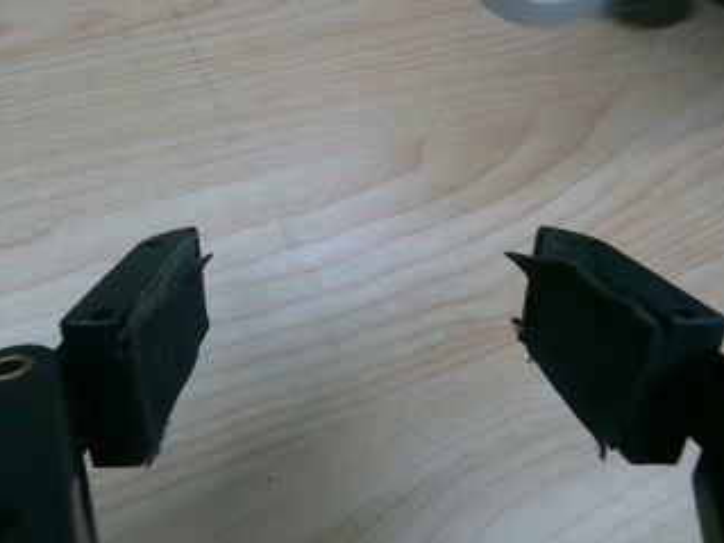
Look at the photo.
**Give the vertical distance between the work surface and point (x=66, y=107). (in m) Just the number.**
0.000

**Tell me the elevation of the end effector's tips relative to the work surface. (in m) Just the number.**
0.036

